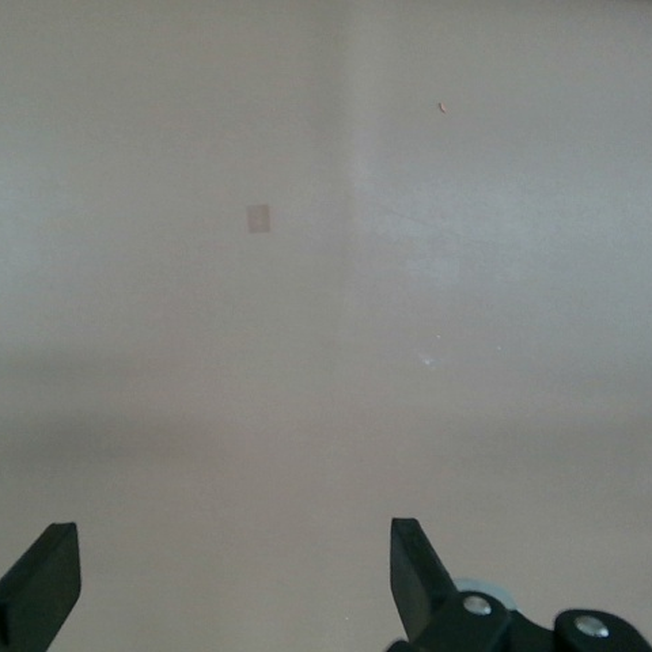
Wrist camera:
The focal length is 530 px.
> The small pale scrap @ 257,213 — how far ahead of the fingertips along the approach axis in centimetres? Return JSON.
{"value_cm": 41.6}
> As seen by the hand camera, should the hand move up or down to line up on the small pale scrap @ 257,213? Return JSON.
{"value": "up"}
